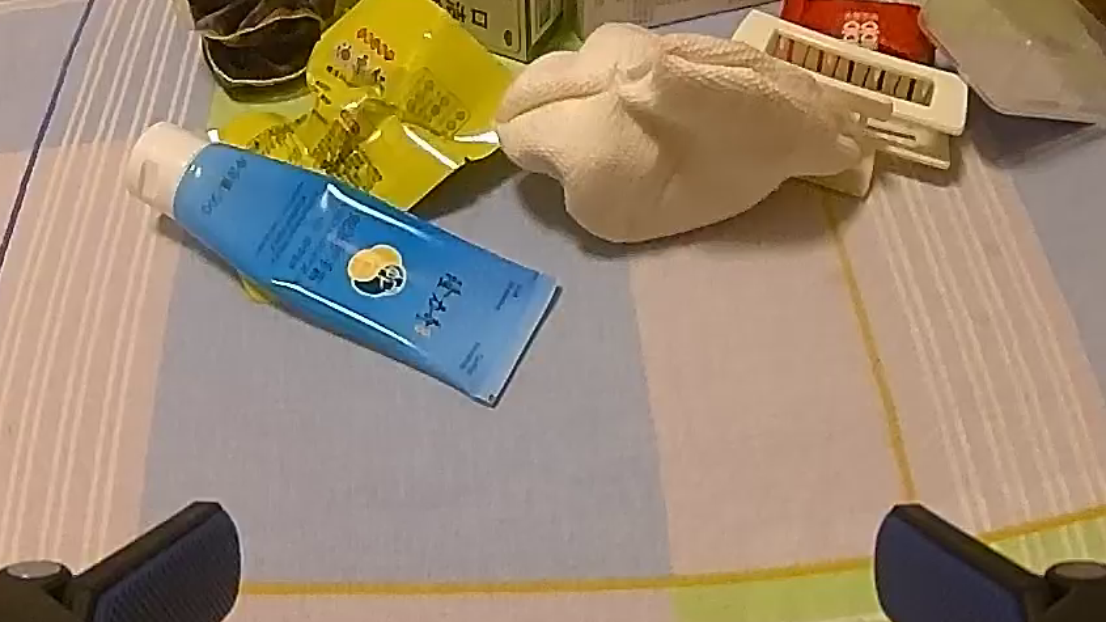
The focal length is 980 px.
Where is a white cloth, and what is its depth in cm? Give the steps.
Position in the image: (677, 135)
Opposite edges: (514, 163), (822, 86)
Apparent size = √((822 - 514)² + (163 - 86)²) = 317 px
Actual size ≈ 9.3 cm
Distance from the camera = focal length × actual size / apparent size = 980 × 9.3 / 317 = 28.8 cm
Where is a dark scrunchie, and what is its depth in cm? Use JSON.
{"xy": [258, 0], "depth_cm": 33.6}
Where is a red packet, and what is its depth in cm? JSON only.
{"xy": [854, 25], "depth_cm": 34.0}
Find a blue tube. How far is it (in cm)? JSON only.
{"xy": [357, 259], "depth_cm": 28.7}
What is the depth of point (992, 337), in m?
0.288
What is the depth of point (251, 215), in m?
0.286
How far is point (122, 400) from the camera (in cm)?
27.4
